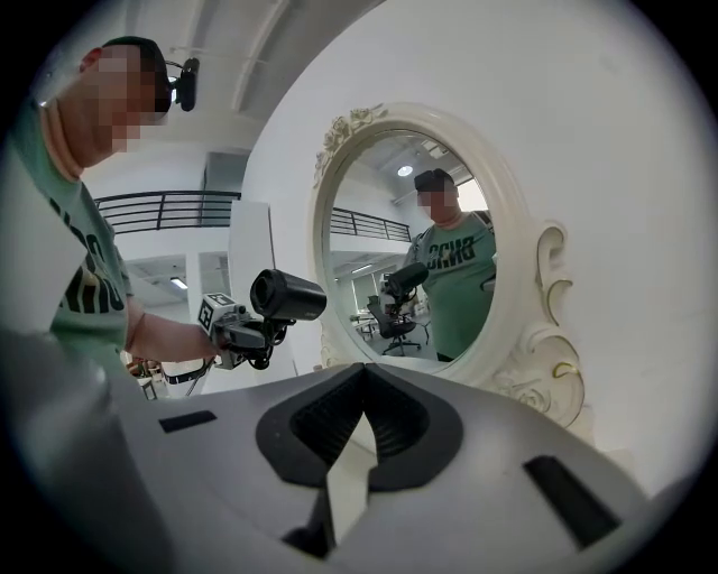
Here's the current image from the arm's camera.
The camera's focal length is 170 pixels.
deeper object, point (324,127) vs point (249,248) = point (249,248)
point (236,283) rearward offset from point (470,378) (cm) = 63
closest between point (338,141) and point (273,379) = point (338,141)
distance camera to point (305,175) (cm) = 61
range point (249,248) to point (273,379) (cm) = 81
